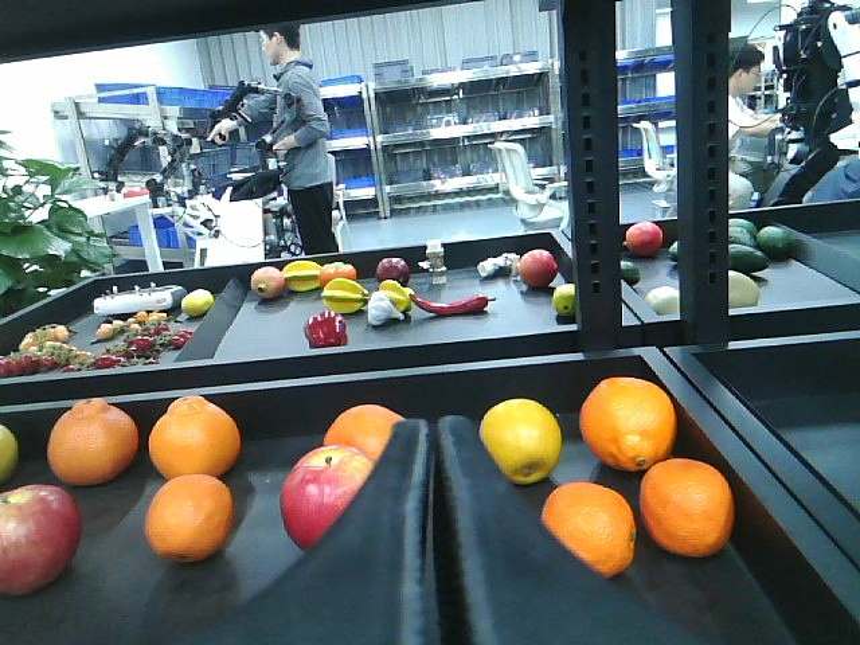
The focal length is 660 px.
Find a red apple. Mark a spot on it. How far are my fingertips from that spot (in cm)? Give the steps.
Where the fingertips would meet: pixel (428, 469), depth: about 12.0 cm
Red apple: pixel (40, 516), depth: about 58.7 cm
Ahead = object depth - fingertip depth = 58.7 - 12.0 = 46.7 cm
Right of the fingertips: about -33.9 cm
Down from the fingertips: about 15.7 cm
Straight-line distance = sqrt(ahead^2 + right^2 + down^2) = sqrt(46.7^2 + (-33.9)^2 + 15.7^2) = 59.8 cm
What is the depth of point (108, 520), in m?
0.697
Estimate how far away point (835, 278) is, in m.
1.198
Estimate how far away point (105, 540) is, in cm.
66.1
